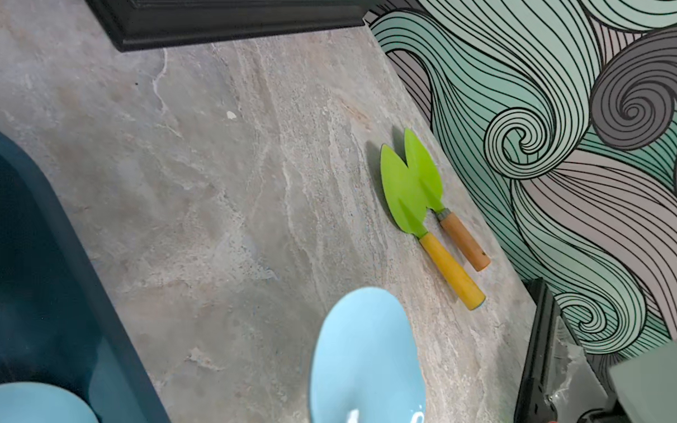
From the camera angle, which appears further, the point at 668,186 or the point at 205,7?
the point at 668,186

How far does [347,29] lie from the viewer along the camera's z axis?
0.504m

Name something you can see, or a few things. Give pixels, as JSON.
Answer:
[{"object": "blade", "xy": [364, 373]}]

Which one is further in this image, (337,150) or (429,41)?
(429,41)

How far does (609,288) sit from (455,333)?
37.2cm

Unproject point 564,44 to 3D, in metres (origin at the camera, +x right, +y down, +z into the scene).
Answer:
(0.305, -0.208, 0.502)

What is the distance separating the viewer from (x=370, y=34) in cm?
54.3

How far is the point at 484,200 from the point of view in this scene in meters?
0.640

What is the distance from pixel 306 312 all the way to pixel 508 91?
45.2 centimetres

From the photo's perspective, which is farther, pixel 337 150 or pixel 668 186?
pixel 668 186

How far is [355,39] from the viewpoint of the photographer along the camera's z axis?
508 mm

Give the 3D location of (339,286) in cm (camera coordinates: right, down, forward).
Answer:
(0.2, 6.3, 33.0)

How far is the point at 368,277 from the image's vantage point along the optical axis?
0.356m

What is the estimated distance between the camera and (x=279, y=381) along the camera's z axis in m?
0.264

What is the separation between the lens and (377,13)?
0.604 metres

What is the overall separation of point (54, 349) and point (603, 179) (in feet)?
2.129

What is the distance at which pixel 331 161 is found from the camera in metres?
0.385

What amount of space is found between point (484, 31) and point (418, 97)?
5.11 inches
